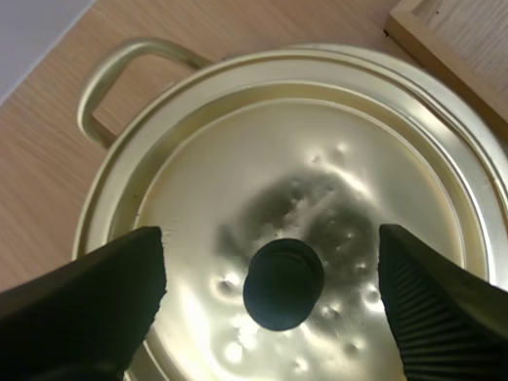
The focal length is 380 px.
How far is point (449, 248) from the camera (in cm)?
14.6
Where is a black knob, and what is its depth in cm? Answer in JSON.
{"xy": [281, 283], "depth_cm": 11.9}
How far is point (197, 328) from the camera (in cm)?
14.9
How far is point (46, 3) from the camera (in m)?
0.23
